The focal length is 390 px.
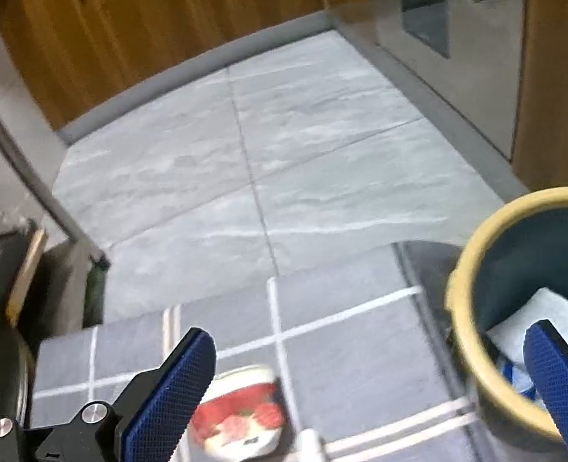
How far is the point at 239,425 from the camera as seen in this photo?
0.29 m

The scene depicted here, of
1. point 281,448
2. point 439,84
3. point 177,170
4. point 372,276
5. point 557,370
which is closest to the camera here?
point 557,370

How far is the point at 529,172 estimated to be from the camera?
49.9 cm

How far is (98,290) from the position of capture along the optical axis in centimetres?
82.9

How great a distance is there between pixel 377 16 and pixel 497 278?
2.567ft

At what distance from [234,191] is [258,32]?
78.3 cm

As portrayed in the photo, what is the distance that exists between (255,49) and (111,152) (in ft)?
2.17

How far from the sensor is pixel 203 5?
120.1 centimetres

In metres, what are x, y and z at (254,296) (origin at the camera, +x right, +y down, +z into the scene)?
(-0.032, 0.068, 0.401)

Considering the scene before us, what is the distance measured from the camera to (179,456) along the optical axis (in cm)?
31.6

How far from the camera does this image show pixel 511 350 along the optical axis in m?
0.38

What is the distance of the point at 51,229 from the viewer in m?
1.09

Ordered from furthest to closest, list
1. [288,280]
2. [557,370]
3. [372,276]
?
[288,280], [372,276], [557,370]

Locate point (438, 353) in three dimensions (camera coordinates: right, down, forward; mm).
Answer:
(127, 106, 297)

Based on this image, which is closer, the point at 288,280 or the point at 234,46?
the point at 288,280

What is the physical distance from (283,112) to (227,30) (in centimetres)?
52.2

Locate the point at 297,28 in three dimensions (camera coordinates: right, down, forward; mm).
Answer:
(19, -773, 1343)

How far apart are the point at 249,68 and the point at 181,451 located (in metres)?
1.29

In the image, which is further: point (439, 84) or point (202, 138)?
point (202, 138)

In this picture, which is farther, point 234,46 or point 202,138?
point 234,46

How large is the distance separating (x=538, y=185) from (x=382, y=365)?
39.3cm

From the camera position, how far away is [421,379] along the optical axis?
0.29m

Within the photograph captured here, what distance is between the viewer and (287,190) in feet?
2.75
